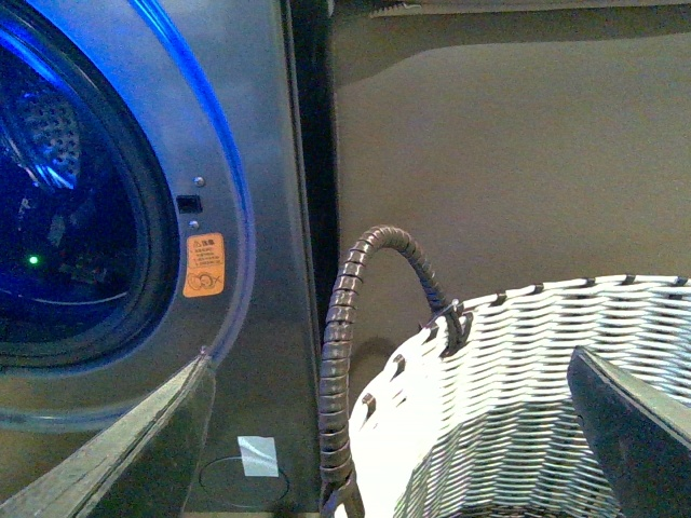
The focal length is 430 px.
Is the basket located at (464,428) located on the left relative to the gripper in this image? Yes or no? no
How far does the hand need to go straight ahead to be even with the basket located at (464,428)? 0.159 m
How far should I advance the hand so its fingertips are level with the washing machine located at (154,226)? 0.247 m
Which side of the fingers is the washing machine located at (154,226) on, and how far over? 0.167 m to the left
Would the hand remain short of the dark handle located at (339,488) following a 0.0097 m forward move along its axis? Yes or no? yes
The dark handle located at (339,488) sideways from the fingers: how far? 0.010 m to the left
